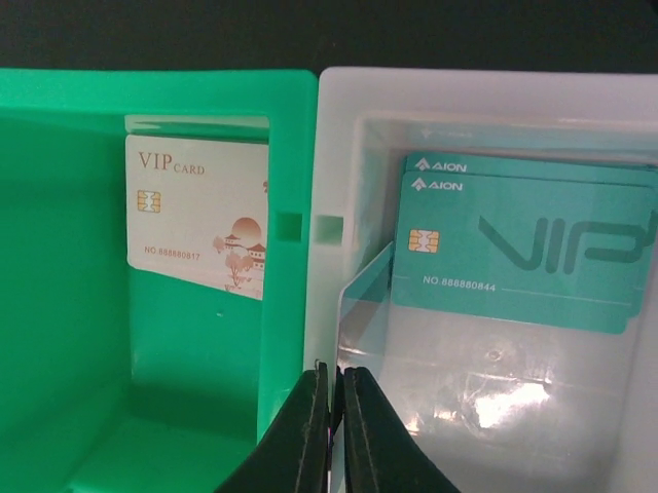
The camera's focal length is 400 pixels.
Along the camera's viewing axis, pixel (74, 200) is 0.161m out.
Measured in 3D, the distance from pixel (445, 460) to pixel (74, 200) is 0.191m.
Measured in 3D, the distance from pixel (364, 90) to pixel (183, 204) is 0.107m.
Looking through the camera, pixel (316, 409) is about 0.074m away.
